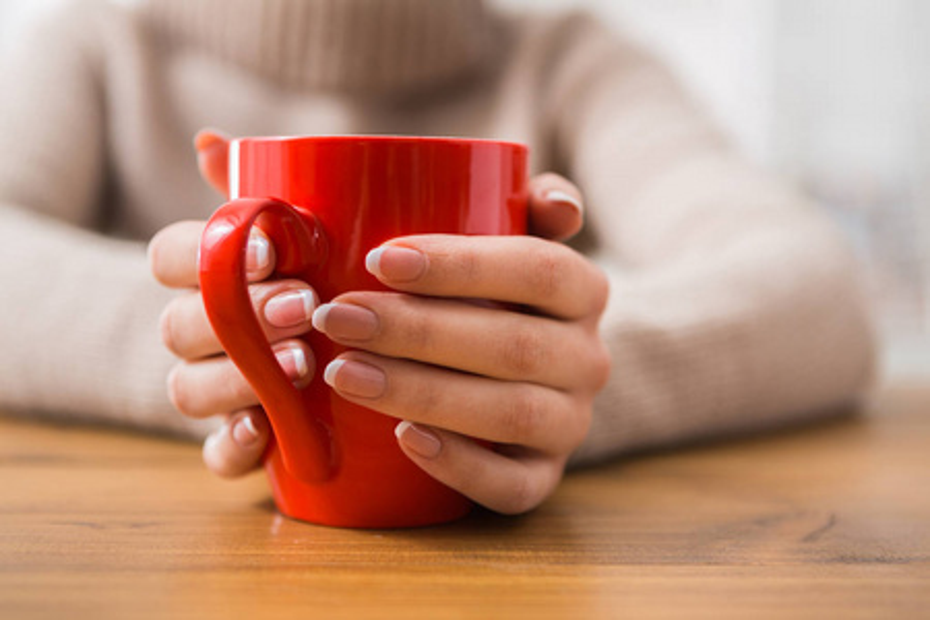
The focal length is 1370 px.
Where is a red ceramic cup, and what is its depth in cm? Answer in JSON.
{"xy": [329, 257], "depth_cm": 38.7}
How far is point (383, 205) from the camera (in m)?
0.385
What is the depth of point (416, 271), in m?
0.378
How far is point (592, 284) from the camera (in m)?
0.422
